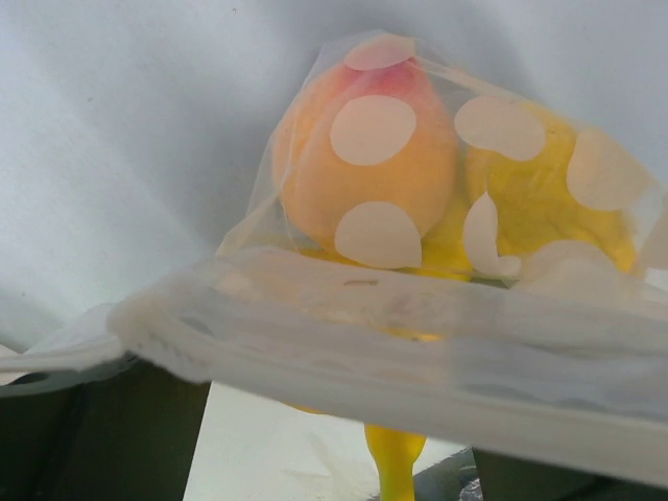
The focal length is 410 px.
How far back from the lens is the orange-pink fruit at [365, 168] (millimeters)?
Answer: around 133 mm
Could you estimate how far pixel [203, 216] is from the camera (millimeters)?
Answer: around 231 mm
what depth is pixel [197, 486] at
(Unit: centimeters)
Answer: around 28.1 cm
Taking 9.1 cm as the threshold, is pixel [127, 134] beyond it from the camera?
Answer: yes
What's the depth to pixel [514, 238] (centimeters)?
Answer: around 12.8 cm
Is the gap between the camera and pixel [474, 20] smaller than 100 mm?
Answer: no
